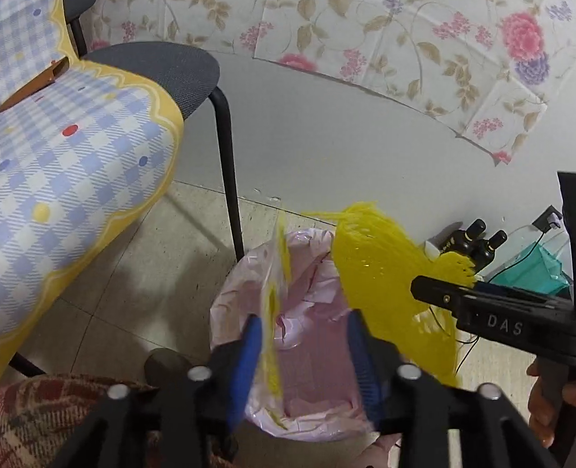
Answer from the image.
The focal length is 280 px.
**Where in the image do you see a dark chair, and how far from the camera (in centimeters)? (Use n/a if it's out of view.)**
(161,68), 25 centimetres

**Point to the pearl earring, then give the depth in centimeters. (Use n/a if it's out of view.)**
n/a

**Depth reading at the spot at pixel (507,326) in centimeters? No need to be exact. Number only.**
10

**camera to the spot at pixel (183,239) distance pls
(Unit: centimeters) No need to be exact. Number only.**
67

